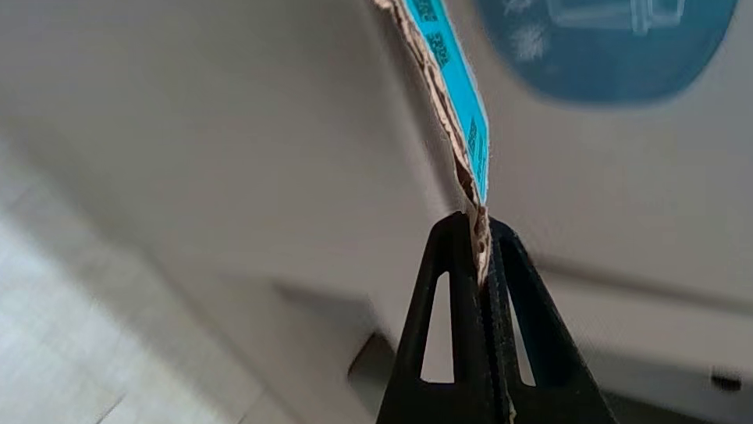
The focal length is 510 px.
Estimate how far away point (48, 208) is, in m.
0.600
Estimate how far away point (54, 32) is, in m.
0.312
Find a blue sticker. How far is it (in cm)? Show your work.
Location: (605, 33)
Edge pixels: (488, 34), (724, 34)
Size in the image = 724 - 488 = 236 px
Real size ≈ 8.2 cm
Distance = focal length · real size / size in the image = 510 · 8.2 / 236 = 17.7 cm
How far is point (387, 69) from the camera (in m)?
0.219
